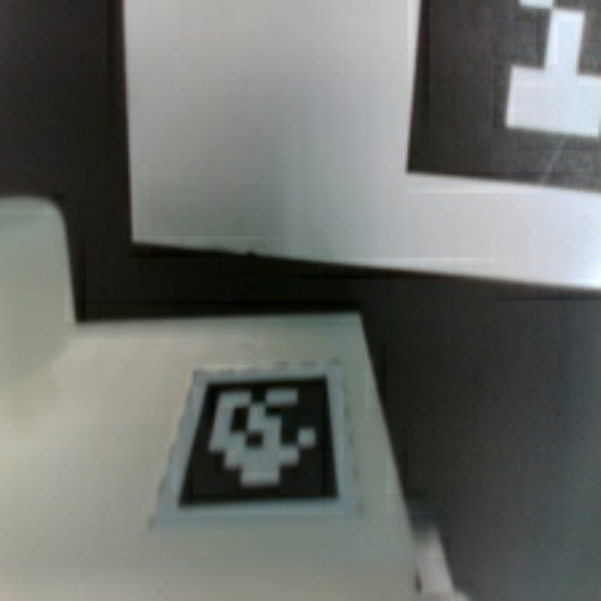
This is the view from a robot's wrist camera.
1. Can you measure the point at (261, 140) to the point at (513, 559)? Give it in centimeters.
approx 7.9 cm
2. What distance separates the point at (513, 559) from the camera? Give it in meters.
I'd say 0.099 m.
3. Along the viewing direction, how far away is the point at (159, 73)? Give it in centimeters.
Looks like 7.8 cm.
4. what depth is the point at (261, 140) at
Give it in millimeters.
It's 80 mm away.
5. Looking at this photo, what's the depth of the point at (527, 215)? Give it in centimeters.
8.4 cm or so.
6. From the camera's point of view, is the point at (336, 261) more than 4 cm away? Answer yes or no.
yes
